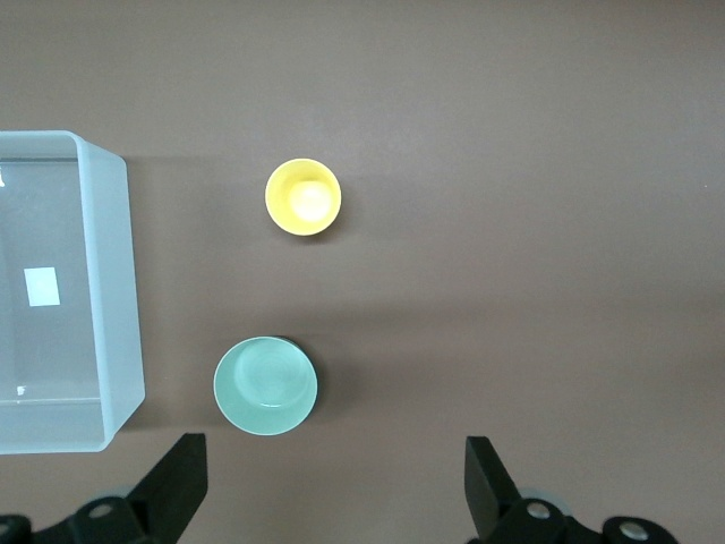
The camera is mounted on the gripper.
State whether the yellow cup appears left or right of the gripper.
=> left
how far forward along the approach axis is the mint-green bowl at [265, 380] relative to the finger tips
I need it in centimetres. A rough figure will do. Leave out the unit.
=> 38
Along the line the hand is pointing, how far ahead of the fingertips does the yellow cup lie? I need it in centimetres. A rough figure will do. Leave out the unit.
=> 37
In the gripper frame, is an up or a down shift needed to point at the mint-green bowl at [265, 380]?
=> down
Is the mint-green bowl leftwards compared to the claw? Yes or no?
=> yes
